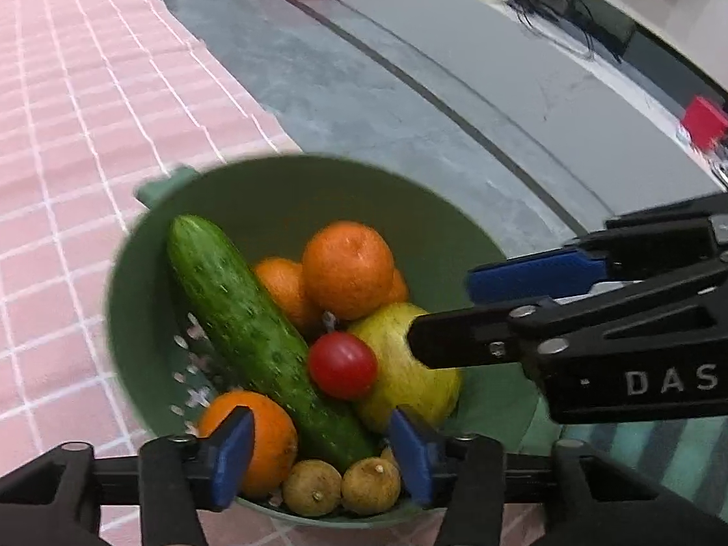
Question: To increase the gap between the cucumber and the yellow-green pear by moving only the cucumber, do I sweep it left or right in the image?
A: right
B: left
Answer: B

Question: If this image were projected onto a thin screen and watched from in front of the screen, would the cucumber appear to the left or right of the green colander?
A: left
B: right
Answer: A

